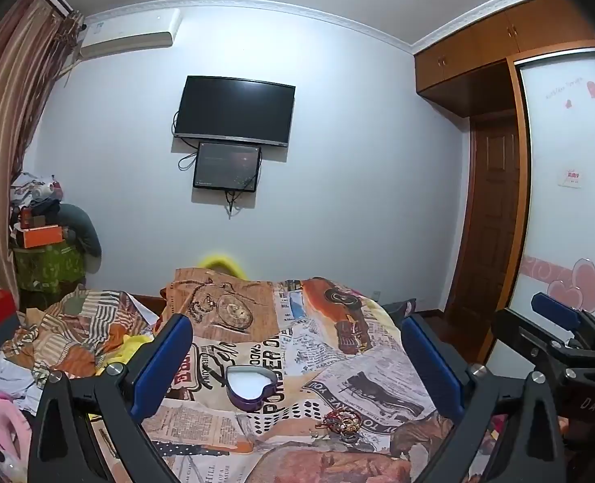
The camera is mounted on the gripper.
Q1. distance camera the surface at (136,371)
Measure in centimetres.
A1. 6.4 centimetres.

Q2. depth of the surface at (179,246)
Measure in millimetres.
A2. 1512 millimetres.

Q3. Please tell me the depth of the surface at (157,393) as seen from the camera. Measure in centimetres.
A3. 6.8 centimetres.

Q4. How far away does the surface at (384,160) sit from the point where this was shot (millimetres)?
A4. 1754 millimetres.

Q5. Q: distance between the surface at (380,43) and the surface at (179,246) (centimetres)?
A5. 230.6 centimetres.

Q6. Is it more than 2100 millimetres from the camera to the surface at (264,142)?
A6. Nope.

